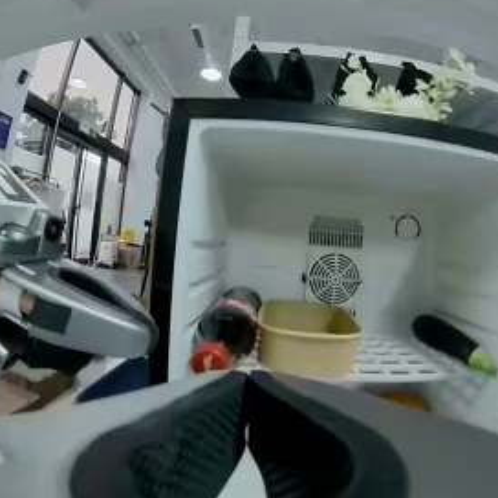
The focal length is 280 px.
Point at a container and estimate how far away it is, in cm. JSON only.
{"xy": [306, 339], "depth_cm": 25.6}
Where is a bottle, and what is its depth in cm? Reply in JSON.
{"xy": [229, 323], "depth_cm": 25.9}
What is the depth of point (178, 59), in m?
5.008
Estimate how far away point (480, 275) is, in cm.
30.0
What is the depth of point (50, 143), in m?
3.796
